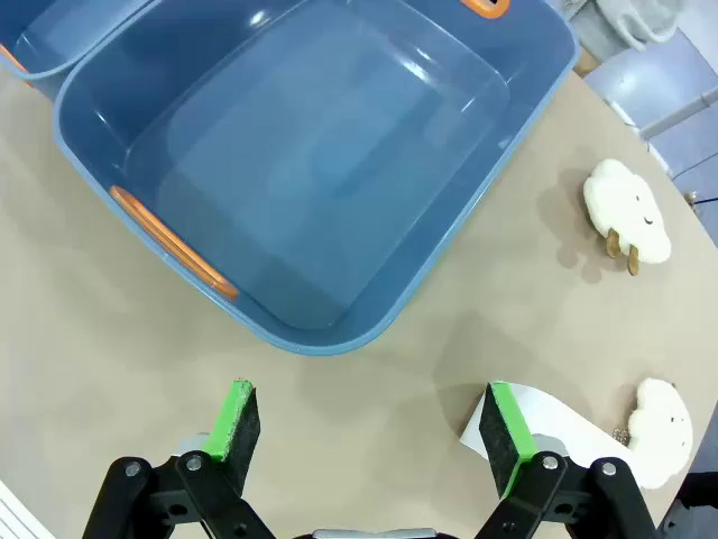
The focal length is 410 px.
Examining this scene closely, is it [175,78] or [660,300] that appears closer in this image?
[175,78]

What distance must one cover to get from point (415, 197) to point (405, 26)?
0.15 meters

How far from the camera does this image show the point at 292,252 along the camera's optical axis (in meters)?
0.24

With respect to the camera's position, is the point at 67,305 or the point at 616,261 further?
the point at 616,261

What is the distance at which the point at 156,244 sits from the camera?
0.15m

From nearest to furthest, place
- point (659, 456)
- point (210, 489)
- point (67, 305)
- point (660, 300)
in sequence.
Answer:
point (210, 489), point (67, 305), point (659, 456), point (660, 300)

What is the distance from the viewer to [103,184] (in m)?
0.15

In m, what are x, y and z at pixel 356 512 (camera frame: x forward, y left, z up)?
(0.235, 0.002, -0.153)

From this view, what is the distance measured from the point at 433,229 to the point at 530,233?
0.12m

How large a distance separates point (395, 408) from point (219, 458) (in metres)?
0.17

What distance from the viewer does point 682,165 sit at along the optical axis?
1.21 m

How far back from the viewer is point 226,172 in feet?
0.80

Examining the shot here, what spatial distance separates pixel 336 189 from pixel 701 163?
5.929 ft

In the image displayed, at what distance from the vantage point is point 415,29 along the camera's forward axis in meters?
0.28

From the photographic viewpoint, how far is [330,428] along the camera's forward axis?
0.786ft

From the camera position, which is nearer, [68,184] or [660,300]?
[68,184]

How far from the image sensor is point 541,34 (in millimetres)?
230

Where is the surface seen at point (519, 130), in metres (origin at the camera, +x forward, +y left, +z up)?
(0.176, -0.076, 0.070)

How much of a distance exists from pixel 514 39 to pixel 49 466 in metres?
0.46

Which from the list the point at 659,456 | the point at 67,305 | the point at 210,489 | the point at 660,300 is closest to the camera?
the point at 210,489

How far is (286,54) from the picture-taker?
25.9 cm

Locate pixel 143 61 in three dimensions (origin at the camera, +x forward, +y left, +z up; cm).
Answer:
(18.8, 12.5, 12.4)

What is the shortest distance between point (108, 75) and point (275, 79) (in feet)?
0.39
